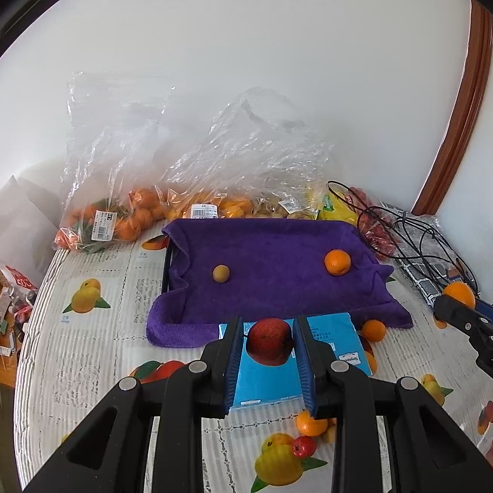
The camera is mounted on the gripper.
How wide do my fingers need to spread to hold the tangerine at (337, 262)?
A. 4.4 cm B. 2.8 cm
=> A. 4.4 cm
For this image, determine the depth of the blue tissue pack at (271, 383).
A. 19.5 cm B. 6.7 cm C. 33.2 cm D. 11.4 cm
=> A. 19.5 cm
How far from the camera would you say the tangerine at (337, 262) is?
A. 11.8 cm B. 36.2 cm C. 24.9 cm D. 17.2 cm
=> B. 36.2 cm
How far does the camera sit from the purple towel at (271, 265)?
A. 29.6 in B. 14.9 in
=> B. 14.9 in
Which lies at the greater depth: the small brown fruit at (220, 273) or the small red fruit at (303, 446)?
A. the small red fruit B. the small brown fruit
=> B. the small brown fruit
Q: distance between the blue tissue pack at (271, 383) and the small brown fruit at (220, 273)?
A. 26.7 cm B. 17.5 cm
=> B. 17.5 cm
